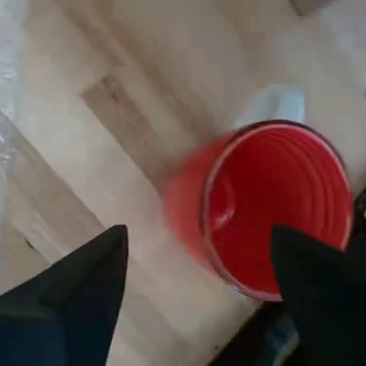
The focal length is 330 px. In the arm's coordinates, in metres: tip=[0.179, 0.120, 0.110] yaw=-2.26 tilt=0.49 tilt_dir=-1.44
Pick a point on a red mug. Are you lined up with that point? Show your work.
Red mug: at (270, 207)
Going straight down, the gripper lands at: (124, 208)
Gap right in the picture ≈ 0.088 m
Gap up in the picture ≈ 0.001 m
Picture right, in the arm's axes = (cos(yaw), sin(yaw)) = (cos(-2.26), sin(-2.26)) = (-0.636, -0.772)
Picture up, in the arm's axes = (-sin(yaw), cos(yaw)) = (0.772, -0.636)
Move = gap right · picture right + gap up · picture up = 0.088 · (-0.636, -0.772) + 0.001 · (0.772, -0.636) = (-0.055, -0.069) m
Target = tip + move = (0.179, 0.120) + (-0.055, -0.069) = (0.124, 0.051) m
Distance to move = √((-0.055)² + (-0.069)²) = 0.088 m
Lined up (within 0.02 m)? 0.088 ≥ 0.02, so no
